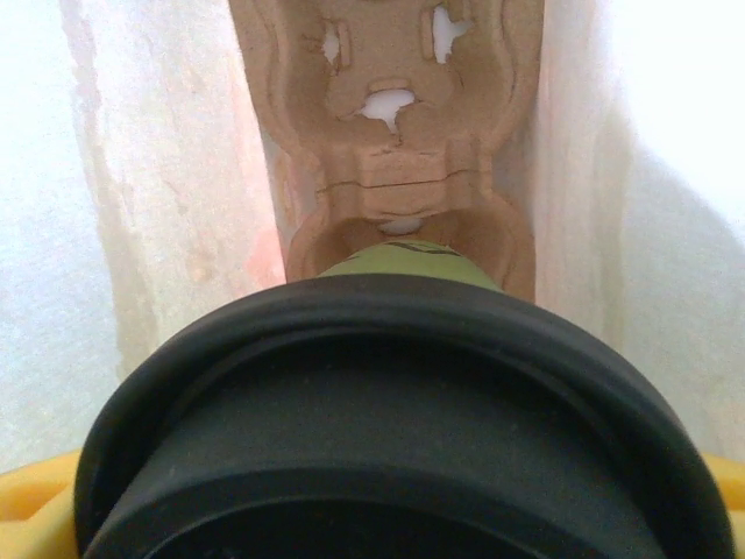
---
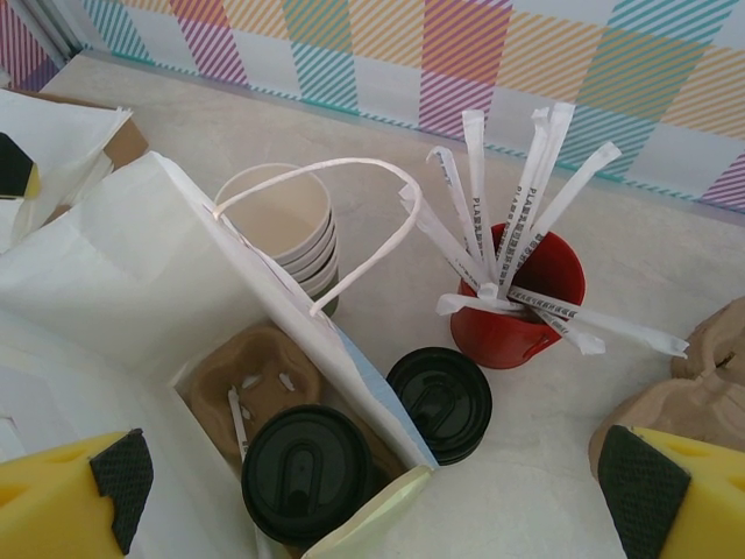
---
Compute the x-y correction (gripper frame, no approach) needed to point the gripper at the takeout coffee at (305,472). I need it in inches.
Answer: left by 2, down by 7
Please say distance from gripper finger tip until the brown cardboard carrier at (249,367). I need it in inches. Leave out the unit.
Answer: 15
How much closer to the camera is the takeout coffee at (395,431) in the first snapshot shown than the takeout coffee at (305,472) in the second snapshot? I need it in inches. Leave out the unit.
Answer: 10
